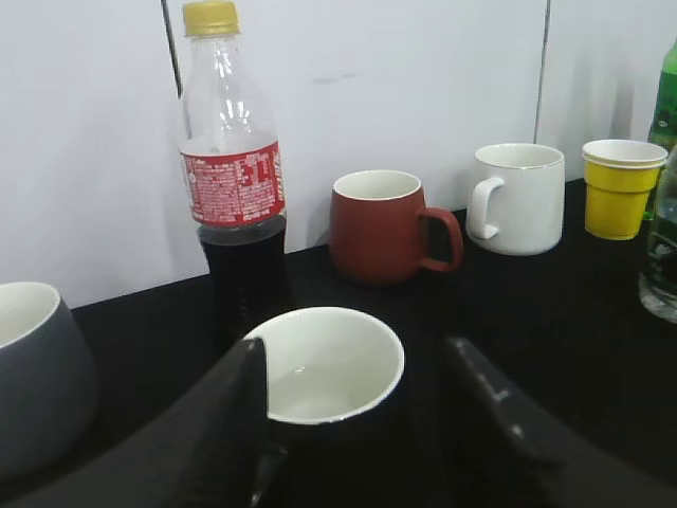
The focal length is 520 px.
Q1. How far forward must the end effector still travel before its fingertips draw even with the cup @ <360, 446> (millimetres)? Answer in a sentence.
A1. The forward offset of the cup @ <360, 446> from the gripper's fingertips along the gripper's axis is 65 millimeters.

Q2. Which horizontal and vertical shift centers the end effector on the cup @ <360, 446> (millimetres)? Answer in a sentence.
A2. For the TCP to aim directly at the cup @ <360, 446>, the required in-plane correction is 5 millimeters right and 77 millimeters down.

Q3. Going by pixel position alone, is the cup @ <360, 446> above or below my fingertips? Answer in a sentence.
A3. The cup @ <360, 446> appears below the fingertips in the 2D image.

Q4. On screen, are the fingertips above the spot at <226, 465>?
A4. Yes.

